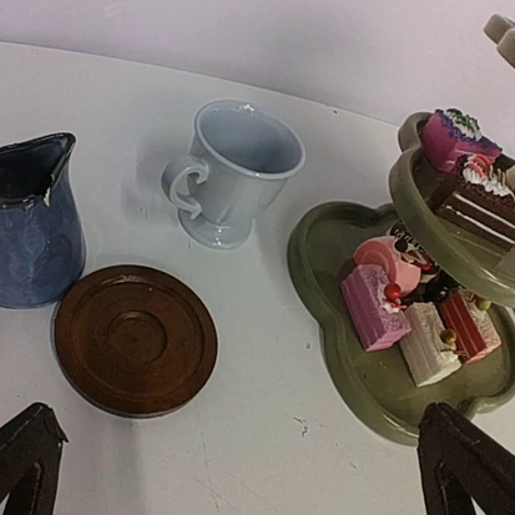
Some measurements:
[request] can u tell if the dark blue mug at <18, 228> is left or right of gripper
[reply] left
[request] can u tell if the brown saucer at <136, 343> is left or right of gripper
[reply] left
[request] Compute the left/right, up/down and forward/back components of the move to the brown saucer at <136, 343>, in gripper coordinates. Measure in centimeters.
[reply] left by 7.0 centimeters / down by 10.2 centimeters / forward by 14.2 centimeters
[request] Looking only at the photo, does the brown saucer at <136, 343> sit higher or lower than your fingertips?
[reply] higher
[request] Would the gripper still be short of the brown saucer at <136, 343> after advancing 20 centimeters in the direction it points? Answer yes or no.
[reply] no
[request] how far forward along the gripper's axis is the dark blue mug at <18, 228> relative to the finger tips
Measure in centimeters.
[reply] 13.3 centimeters
